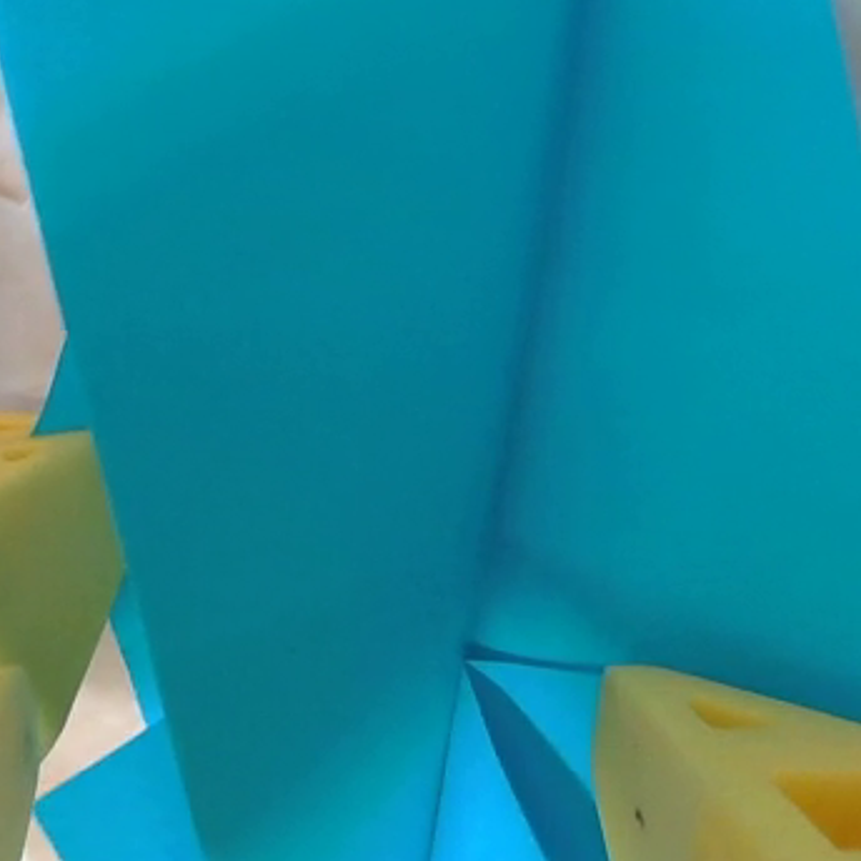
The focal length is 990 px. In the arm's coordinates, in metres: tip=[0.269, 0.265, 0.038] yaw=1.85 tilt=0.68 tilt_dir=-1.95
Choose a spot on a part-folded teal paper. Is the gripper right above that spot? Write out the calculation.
Part-folded teal paper: at (419, 43)
Going straight down, the gripper lands at: (422, 640)
Error right in the picture ≈ 0.006 m
Error up in the picture ≈ 0.064 m
Picture right, in the arm's axes = (cos(yaw), sin(yaw)) = (cos(1.85), sin(1.85)) = (-0.276, 0.961)
Picture up, in the arm's axes = (-sin(yaw), cos(yaw)) = (-0.961, -0.276)
Move = error right × picture right + error up × picture up = 0.006 × (-0.276, 0.961) + 0.064 × (-0.961, -0.276) = (-0.063, -0.012) m
Target = tip + move = (0.269, 0.265) + (-0.063, -0.012) = (0.206, 0.253) m
Distance to move = √((-0.063)² + (-0.012)²) = 0.064 m
Lined up (within 0.02 m)? 0.064 ≥ 0.02, so no
